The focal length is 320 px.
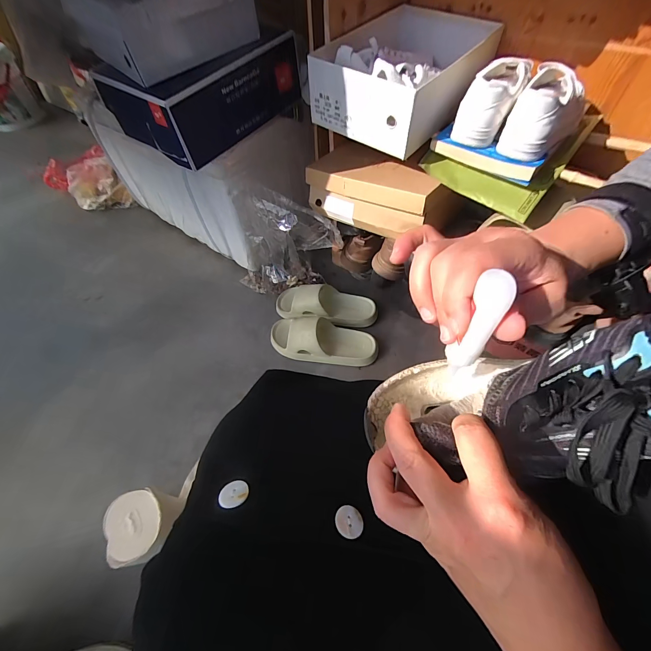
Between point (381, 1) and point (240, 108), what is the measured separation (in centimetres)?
32.2

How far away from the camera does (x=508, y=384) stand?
222mm

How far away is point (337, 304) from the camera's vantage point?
813mm

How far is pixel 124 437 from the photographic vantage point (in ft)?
2.204

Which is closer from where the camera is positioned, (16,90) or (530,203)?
(530,203)

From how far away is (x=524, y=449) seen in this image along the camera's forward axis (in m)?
0.229

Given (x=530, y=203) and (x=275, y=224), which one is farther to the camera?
(x=275, y=224)

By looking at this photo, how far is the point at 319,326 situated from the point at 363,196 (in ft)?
1.060

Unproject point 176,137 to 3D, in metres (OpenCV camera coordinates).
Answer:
(-0.250, -0.316, 0.545)

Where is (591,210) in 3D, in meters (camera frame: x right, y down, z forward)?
(0.206, -0.089, 0.252)

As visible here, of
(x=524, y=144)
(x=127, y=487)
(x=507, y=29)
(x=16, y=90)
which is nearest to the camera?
(x=524, y=144)

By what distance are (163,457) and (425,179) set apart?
73.5 centimetres

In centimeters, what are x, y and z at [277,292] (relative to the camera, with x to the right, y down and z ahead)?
(-13.1, -9.1, 88.0)

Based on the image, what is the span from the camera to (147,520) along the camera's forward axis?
0.477 m

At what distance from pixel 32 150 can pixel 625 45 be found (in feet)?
6.330

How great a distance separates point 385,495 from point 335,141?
2.193 feet

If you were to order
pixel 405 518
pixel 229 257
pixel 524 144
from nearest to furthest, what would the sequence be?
pixel 405 518, pixel 524 144, pixel 229 257

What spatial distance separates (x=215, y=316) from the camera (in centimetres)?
84.0

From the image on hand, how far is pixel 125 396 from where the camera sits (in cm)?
71.5

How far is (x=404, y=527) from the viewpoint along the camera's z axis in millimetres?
188

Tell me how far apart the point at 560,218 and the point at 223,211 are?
68.5cm

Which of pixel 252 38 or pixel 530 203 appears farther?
pixel 252 38

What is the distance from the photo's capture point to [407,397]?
26.5 cm
